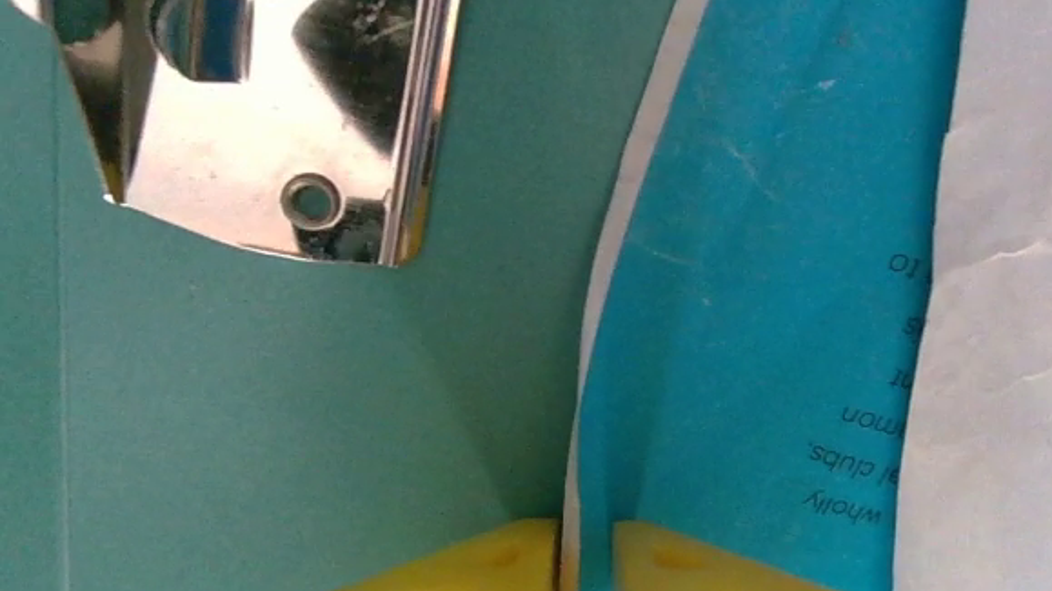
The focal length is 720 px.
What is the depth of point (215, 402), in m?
0.078
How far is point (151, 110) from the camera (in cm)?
6.7
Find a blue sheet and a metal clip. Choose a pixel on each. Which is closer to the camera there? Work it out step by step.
Blue sheet: at (740, 420), depth: about 8.9 cm
Metal clip: at (257, 26), depth: about 6.5 cm
Depths: 6.5 < 8.9
Closer to the camera: metal clip
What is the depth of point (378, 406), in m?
0.080
